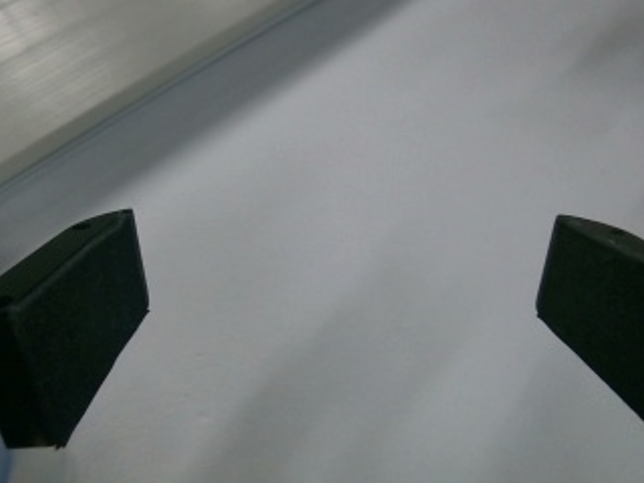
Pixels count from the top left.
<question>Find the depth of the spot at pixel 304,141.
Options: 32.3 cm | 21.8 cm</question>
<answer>21.8 cm</answer>
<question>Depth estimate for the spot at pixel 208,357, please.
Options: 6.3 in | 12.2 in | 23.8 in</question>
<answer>6.3 in</answer>
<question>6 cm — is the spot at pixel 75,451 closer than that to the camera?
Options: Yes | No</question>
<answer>No</answer>
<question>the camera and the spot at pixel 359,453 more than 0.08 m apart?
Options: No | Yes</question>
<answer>Yes</answer>
